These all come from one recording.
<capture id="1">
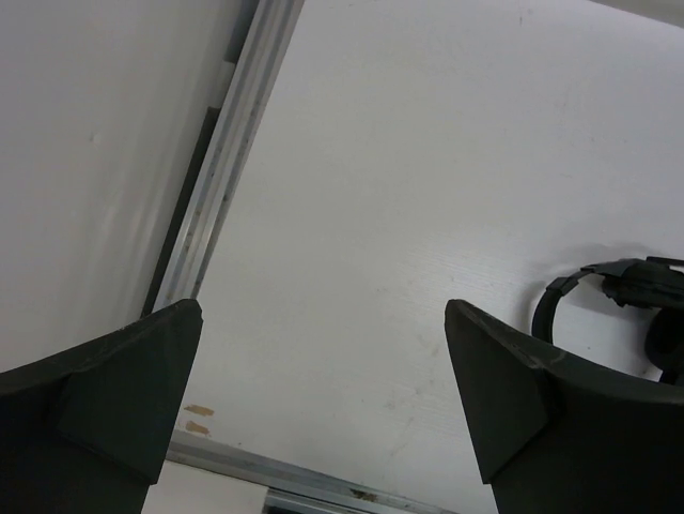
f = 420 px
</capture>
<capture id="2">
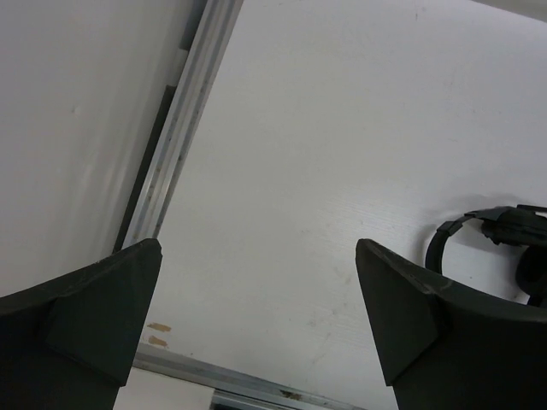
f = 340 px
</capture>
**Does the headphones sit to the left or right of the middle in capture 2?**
right

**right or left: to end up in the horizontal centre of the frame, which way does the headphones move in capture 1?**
left

